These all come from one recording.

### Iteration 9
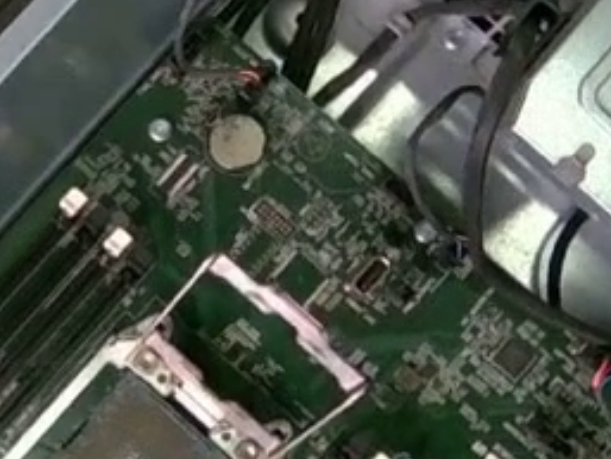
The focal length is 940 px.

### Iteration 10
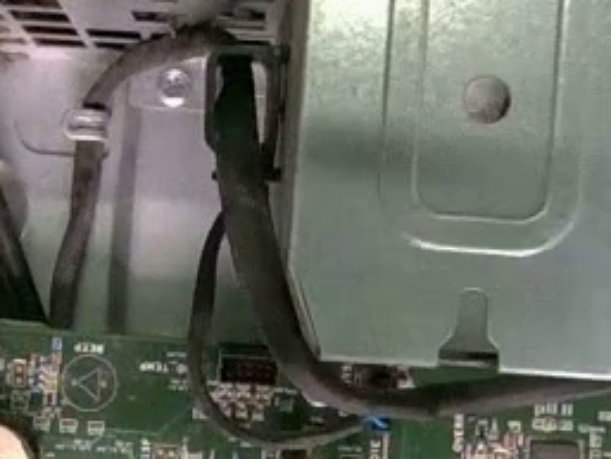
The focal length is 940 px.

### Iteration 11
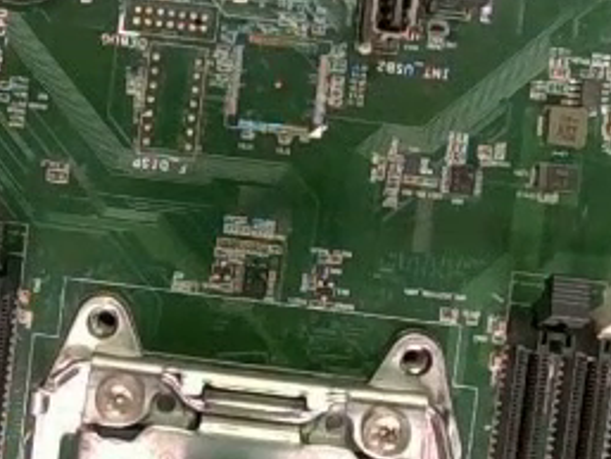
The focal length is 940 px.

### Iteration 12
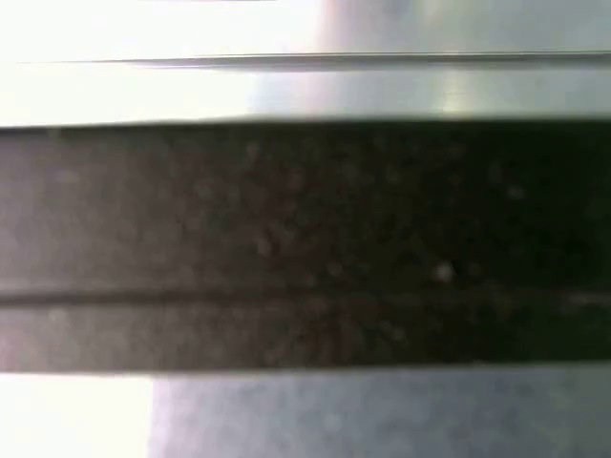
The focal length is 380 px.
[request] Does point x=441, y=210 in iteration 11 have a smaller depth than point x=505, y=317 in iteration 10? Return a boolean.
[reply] False
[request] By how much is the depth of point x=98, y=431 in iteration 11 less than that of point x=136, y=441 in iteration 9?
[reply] 16.0 cm.
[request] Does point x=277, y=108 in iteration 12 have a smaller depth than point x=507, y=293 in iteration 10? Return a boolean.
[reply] False
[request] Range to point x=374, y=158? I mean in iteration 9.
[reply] 34.3 cm.
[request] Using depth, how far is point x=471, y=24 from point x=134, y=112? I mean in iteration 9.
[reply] 12.8 cm.
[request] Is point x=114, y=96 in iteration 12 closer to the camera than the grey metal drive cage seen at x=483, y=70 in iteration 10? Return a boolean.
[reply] False
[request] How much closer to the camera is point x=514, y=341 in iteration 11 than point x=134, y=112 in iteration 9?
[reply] 16.0 cm.
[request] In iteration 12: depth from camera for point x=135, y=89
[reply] 19.6 cm.
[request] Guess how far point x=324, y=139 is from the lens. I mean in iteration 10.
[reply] 12.5 cm.
